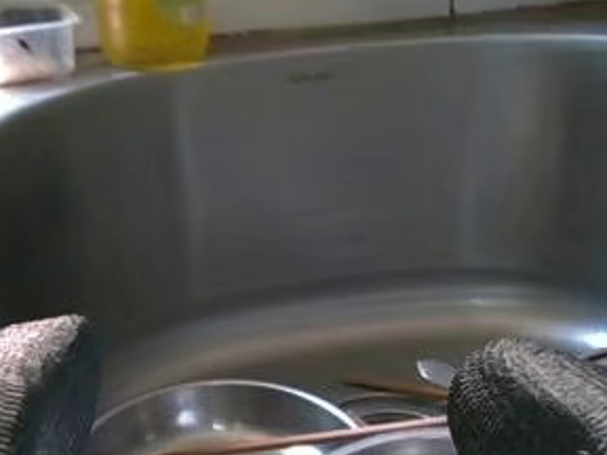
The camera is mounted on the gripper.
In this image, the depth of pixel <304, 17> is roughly 62.1 centimetres.
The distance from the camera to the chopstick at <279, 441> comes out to 46.6 centimetres.
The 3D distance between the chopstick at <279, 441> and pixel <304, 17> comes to 30.7 centimetres.
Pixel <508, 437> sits 9.3 centimetres from the camera.
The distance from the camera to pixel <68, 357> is 8.5 centimetres.
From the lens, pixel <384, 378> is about 58.1 centimetres away.
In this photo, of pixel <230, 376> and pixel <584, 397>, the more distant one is pixel <230, 376>.
